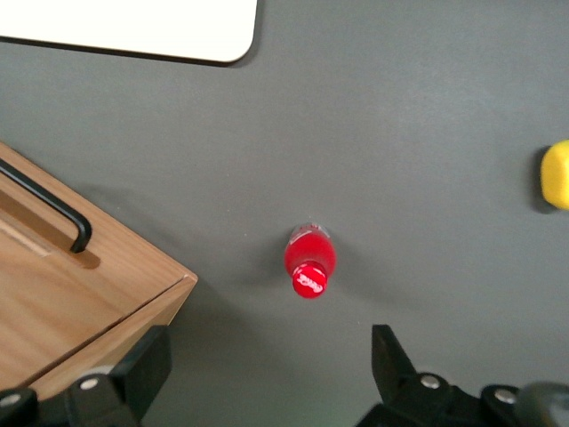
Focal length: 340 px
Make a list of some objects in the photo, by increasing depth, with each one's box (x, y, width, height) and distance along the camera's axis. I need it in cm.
wooden drawer box: [0, 143, 197, 256], 24.9 cm
red bottle: [284, 223, 52, 75], 30.1 cm
white board: [0, 0, 257, 62], 42.3 cm

